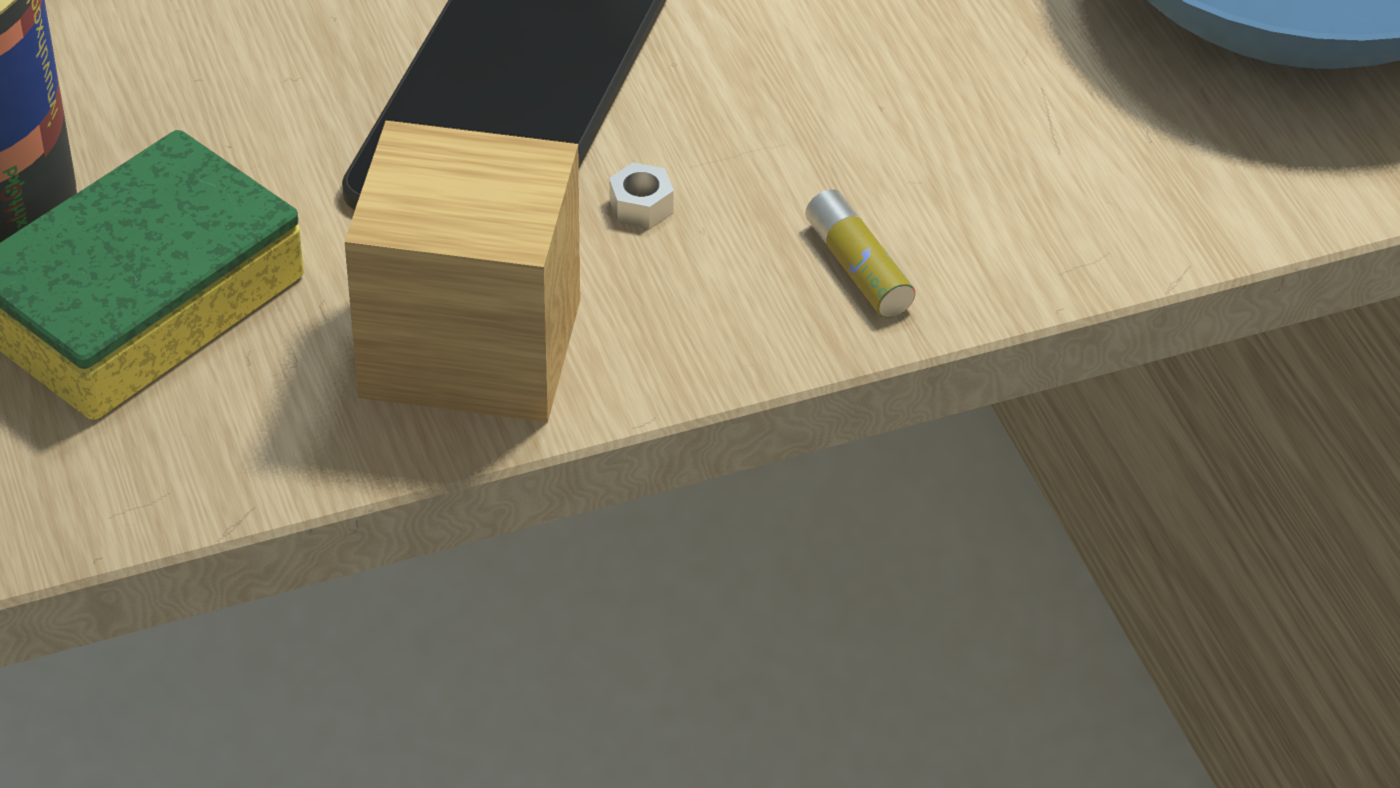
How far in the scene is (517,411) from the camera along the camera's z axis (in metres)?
0.997

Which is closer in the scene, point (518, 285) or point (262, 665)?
point (518, 285)

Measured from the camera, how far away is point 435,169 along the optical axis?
38.47 inches

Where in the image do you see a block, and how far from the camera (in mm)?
(465,270), 955 mm

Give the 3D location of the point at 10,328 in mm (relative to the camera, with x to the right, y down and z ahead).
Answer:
(-216, -21, 997)

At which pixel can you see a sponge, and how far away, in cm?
[142, 271], 99.9 cm

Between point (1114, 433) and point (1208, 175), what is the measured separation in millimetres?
798

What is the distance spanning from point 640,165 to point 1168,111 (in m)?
0.188

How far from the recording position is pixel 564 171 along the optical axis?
0.978 m

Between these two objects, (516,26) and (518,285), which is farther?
(516,26)

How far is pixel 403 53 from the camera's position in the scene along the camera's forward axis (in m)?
1.118

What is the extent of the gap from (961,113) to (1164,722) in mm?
860

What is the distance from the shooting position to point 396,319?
3.201ft

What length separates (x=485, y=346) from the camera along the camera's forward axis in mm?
978

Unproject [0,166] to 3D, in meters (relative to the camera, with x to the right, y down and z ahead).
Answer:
(-0.220, -0.072, 1.004)

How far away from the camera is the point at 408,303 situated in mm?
970

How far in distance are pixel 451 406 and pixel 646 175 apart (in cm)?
11.7

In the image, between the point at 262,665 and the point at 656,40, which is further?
the point at 262,665

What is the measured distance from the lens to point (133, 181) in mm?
1027
